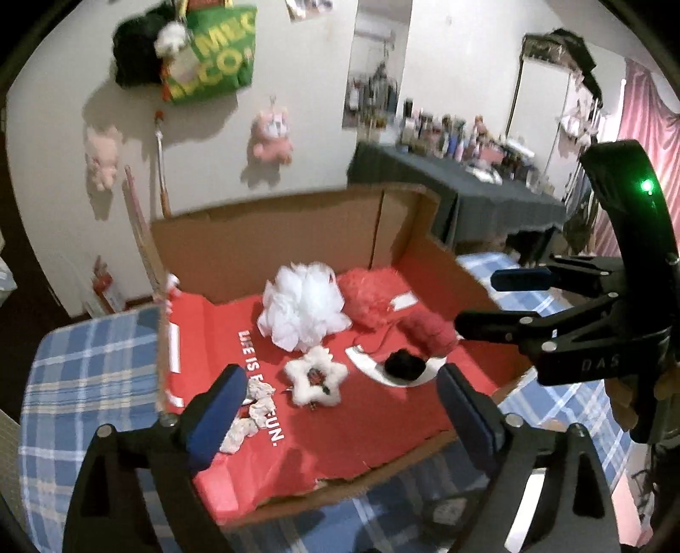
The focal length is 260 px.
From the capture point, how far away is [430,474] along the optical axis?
0.193 m

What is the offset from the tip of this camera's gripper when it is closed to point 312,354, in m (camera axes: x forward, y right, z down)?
(0.127, -0.028, 0.025)

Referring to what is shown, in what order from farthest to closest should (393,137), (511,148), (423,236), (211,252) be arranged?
(511,148), (393,137), (423,236), (211,252)

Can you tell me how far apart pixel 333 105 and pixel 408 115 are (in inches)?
16.29

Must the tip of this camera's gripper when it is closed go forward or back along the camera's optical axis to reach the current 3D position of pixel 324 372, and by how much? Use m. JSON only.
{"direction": "forward", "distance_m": 0.122}

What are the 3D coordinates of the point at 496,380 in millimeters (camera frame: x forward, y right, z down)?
(268, 193, 106)

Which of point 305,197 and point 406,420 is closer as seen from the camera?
point 406,420

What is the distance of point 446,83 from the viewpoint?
1.006m

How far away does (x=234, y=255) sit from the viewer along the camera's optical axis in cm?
28.4

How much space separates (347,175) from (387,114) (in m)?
0.389

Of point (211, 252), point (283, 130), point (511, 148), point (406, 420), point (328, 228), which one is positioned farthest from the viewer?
point (511, 148)

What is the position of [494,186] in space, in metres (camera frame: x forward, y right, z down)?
(0.885, 0.642, -0.454)

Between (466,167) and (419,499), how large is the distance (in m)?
1.289

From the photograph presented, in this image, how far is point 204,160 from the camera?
89.3 centimetres

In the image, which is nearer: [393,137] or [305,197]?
[305,197]

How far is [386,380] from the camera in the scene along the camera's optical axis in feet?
0.882

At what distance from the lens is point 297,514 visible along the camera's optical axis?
0.158 metres

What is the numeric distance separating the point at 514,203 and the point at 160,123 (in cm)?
145.7

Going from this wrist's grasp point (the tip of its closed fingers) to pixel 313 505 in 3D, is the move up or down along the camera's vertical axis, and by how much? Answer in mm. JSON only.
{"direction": "down", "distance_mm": 118}

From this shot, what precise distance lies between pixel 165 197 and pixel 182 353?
871mm

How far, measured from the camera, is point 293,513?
0.447ft

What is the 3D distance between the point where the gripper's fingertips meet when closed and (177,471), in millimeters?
94

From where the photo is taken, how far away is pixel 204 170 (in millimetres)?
922

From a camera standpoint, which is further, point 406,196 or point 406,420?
point 406,196

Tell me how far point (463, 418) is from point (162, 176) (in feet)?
3.678

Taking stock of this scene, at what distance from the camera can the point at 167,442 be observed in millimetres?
58

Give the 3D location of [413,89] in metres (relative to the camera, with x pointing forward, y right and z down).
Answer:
(0.999, 0.377, -1.059)
